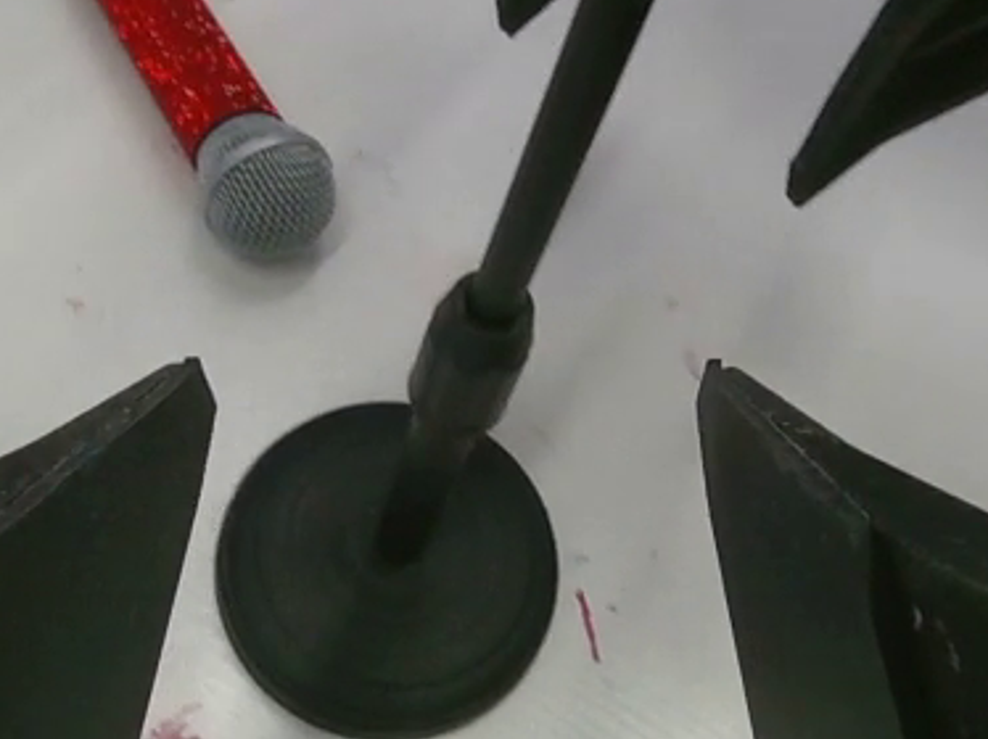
* **sideways move to the red microphone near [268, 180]:** 7.3 cm left
* **the red microphone along-axis offset from the gripper tips:** 17.5 cm
* **the round-based stand near [379, 650] from gripper fingertips:** 18.8 cm
